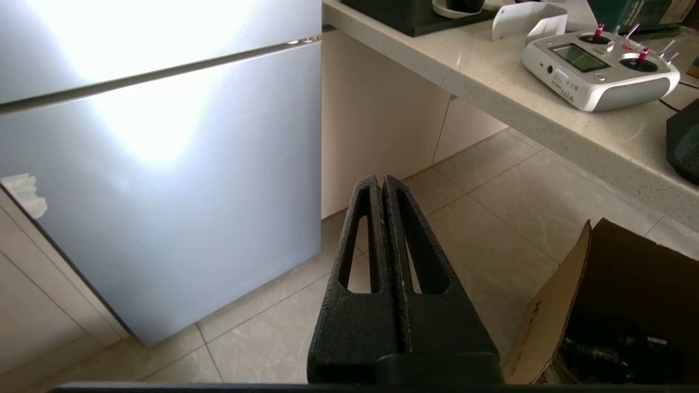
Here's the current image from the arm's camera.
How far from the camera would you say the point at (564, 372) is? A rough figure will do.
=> 101 cm.
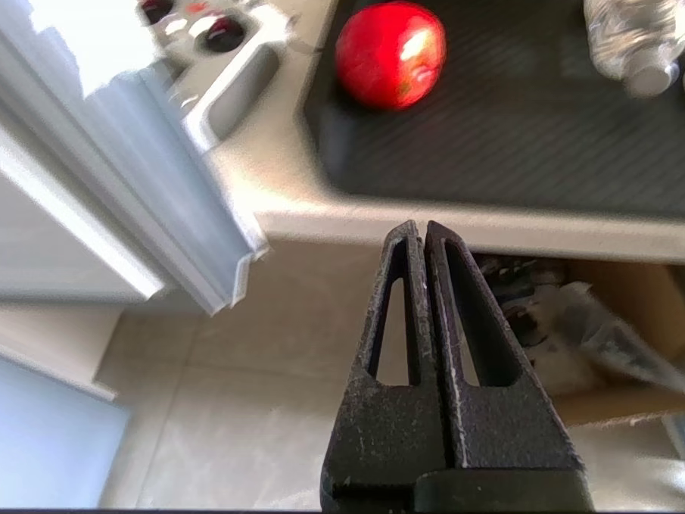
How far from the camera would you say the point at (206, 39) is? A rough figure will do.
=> 46 cm.
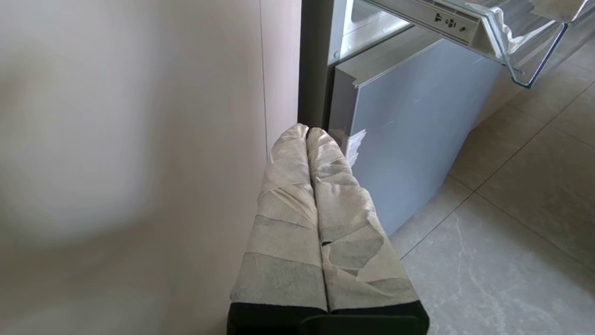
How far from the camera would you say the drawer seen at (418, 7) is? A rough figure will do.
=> 48 cm.
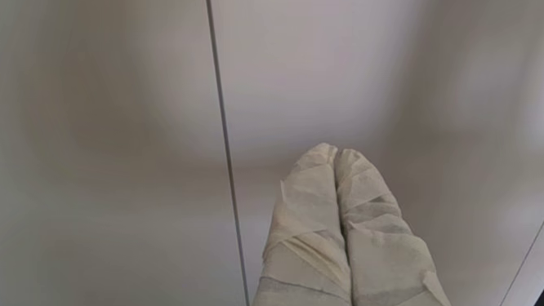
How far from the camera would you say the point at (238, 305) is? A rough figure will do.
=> 89 cm.
